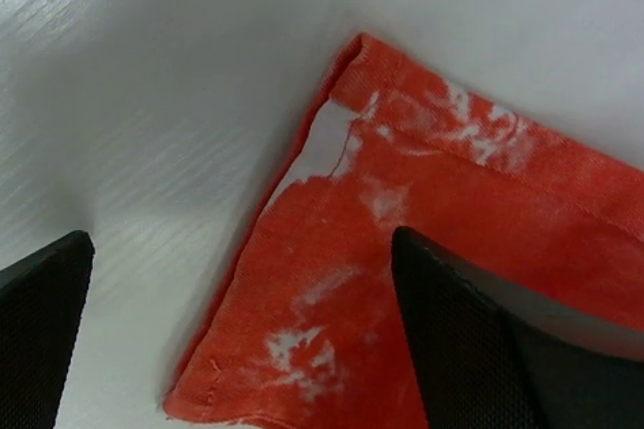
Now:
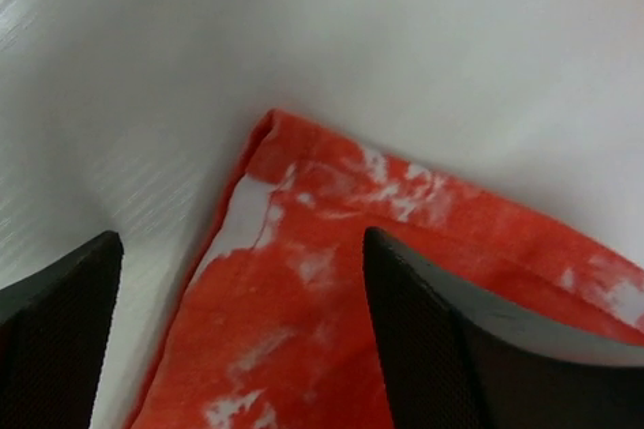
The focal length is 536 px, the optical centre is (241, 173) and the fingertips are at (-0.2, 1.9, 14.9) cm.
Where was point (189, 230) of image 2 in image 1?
[272, 148]
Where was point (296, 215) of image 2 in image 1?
[375, 147]
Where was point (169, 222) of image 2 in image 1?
[251, 142]
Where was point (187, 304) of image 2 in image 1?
[260, 228]
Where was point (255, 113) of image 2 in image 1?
[343, 36]
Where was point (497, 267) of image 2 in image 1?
[577, 219]
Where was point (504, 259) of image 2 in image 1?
[585, 211]
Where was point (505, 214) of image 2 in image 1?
[590, 164]
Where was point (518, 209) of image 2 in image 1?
[603, 159]
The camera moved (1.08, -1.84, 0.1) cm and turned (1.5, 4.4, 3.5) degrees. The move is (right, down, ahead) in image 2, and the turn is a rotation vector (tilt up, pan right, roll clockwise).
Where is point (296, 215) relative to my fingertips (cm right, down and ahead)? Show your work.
Same point in image 1: (375, 147)
Lens distortion: small
Without the rotation = (375, 147) rotated by (-1.5, -4.4, -3.5) degrees = (331, 155)
Parallax in y = 155 − 215 = -60 px
Pixels from centre = 155 − 173 = -18 px
Depth = (focal length × move down − pixels from centre × move ahead) ÷ parallax = (536 × (-1.84) − (-18) × 0.1) ÷ (-60) = (-986.24 − (-1.8)) ÷ (-60) = -984.44 ÷ (-60) = 16.4 cm
Right of the camera = (x − centre x) × depth ÷ focal length = (296 − 241) × 16.4 ÷ 536 = 1.7 cm
Down from the camera = (y − centre y) × depth ÷ focal length = (215 − 173) × 16.4 ÷ 536 = 1.3 cm
Offset = (right, down, depth) − fingertips = (1.7, 1.3, 16.4) − (-0.2, 1.9, 14.9) = (1.9, -0.6, 1.5) cm
Would closing now pinch that exact spot? maybe
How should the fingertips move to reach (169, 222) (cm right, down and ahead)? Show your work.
Same point in image 1: (251, 142)
Lens distortion: small
Without the rotation = (251, 142) rotated by (-1.5, -4.4, -3.5) degrees = (208, 157)
Parallax in y = 157 − 222 = -65 px
Pixels from centre = 157 − 173 = -16 px
Depth = (focal length × move down − pixels from centre × move ahead) ÷ parallax = (536 × (-1.84) − (-16) × 0.1) ÷ (-65) = (-986.24 − (-1.6)) ÷ (-65) = -984.64 ÷ (-65) = 15.1 cm
Right of the camera = (x − centre x) × depth ÷ focal length = (169 − 241) × 15.1 ÷ 536 = -2.0 cm
Down from the camera = (y − centre y) × depth ÷ focal length = (222 − 173) × 15.1 ÷ 536 = 1.4 cm
Offset = (right, down, depth) − fingertips = (-2.0, 1.4, 15.1) − (-0.2, 1.9, 14.9) = (-1.8, -0.5, 0.2) cm
Would closing now pinch that exact spot? yes
